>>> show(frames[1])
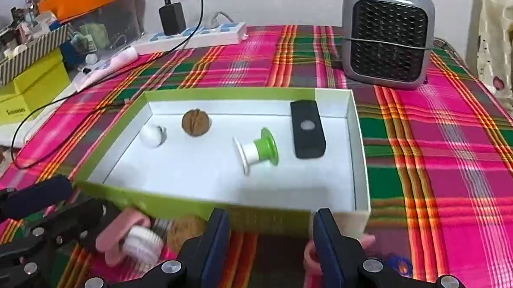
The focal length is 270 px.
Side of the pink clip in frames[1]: left.
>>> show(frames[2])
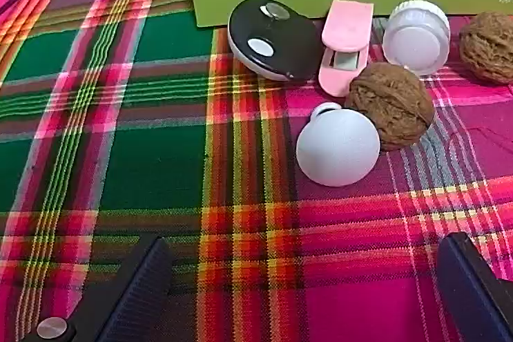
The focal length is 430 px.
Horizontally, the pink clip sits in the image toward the right.
